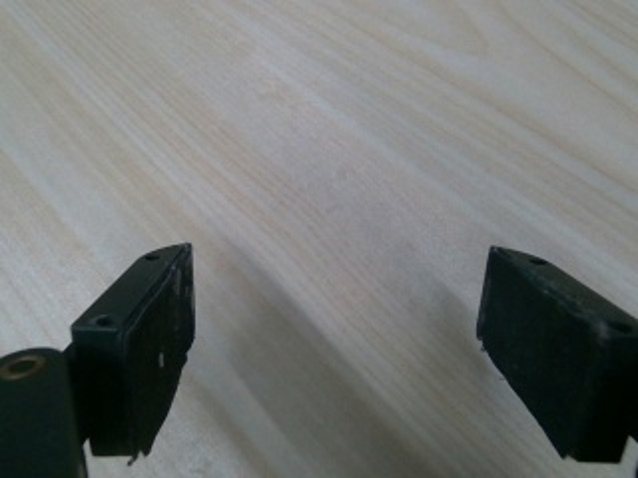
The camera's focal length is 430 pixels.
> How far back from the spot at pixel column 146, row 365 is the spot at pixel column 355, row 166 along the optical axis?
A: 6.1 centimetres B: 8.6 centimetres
A
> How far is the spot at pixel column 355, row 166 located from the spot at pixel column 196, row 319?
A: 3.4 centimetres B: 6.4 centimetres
B
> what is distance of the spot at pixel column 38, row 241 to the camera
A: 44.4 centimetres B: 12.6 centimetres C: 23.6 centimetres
B
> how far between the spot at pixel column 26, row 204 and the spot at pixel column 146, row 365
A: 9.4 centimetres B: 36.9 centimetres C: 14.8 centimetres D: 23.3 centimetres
A
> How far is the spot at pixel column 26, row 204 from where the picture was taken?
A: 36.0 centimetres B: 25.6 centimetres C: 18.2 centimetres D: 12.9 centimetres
D
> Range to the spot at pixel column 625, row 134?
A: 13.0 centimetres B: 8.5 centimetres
A
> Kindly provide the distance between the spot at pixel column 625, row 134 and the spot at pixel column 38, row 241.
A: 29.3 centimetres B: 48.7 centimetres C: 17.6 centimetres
C
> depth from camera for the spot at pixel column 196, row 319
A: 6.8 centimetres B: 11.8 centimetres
B
